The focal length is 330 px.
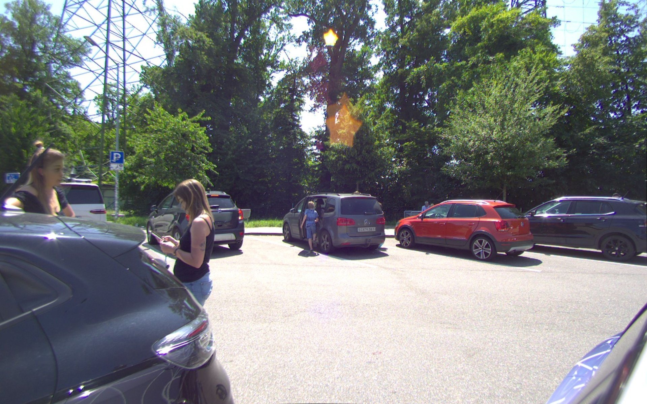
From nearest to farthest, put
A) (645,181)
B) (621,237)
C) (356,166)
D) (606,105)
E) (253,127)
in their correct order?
(621,237), (356,166), (645,181), (606,105), (253,127)

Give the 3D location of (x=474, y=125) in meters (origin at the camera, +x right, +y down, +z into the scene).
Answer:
(8.36, -3.77, 17.94)

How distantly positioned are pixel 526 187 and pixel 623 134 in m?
5.61

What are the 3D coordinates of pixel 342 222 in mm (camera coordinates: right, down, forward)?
(616, 616, 8697)

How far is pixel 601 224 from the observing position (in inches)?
342

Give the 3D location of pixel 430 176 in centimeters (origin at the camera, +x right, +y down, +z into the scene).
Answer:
(806, -148, 2425)

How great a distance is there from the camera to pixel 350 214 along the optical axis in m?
8.76

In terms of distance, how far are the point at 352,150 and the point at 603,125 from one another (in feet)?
54.0

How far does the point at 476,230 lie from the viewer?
8453mm

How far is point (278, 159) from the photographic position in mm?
28056

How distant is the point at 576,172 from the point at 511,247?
635 inches

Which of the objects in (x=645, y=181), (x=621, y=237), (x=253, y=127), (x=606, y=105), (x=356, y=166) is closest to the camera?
(x=621, y=237)

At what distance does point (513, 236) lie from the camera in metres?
7.94

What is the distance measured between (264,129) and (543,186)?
814 inches

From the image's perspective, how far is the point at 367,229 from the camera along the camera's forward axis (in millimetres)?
8965

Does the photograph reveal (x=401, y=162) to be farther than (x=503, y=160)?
Yes

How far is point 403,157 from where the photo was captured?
28.0m

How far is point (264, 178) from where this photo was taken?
32667 mm

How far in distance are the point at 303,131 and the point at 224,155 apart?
683cm

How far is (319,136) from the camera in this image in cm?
2851

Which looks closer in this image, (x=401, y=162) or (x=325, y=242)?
(x=325, y=242)

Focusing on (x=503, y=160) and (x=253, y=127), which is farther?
(x=253, y=127)

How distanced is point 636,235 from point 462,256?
4.07 meters
